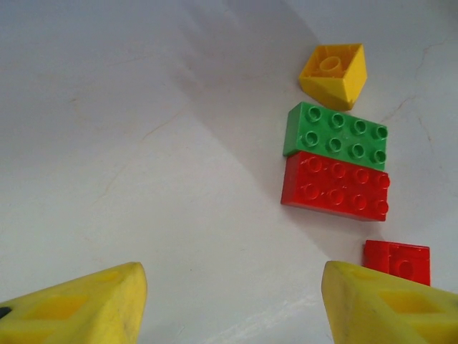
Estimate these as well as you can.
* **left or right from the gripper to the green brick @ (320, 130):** Right.
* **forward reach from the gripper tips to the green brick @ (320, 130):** 98 millimeters.
